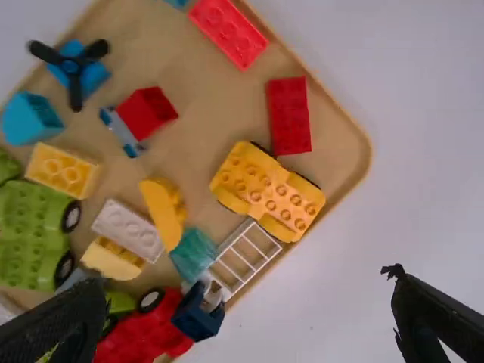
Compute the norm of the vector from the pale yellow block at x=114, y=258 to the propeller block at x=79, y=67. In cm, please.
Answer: 15.6
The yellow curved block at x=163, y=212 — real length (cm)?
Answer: 5.7
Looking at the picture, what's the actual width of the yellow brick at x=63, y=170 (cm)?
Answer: 3.3
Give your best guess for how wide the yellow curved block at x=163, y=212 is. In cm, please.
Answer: 3.0
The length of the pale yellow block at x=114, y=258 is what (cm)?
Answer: 4.8
